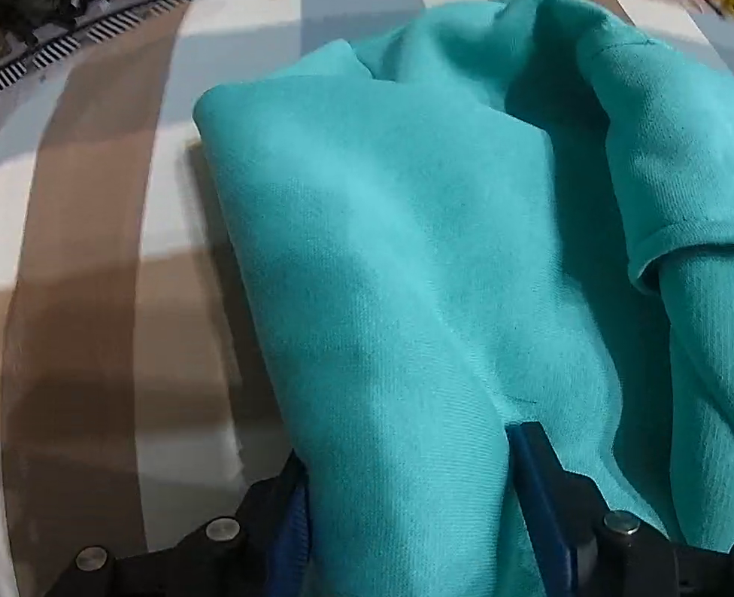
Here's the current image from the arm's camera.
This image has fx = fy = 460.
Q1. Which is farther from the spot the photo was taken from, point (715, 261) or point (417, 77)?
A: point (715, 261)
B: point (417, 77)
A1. B: point (417, 77)

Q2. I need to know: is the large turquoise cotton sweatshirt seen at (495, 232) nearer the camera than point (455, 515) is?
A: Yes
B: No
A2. B: No

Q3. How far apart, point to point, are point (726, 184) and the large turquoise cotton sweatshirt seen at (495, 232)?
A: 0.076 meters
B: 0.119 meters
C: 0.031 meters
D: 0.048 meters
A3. A: 0.076 meters

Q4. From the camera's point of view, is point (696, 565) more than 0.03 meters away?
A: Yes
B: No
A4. A: Yes

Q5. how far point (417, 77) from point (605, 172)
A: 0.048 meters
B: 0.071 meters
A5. B: 0.071 meters

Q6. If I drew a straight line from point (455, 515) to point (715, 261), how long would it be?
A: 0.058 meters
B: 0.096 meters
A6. B: 0.096 meters

